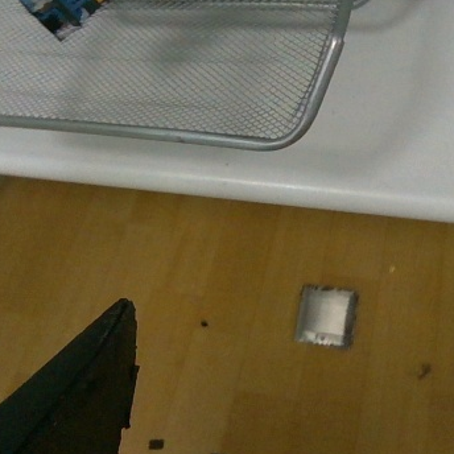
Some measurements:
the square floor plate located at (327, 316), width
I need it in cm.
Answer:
Roughly 11.3 cm.
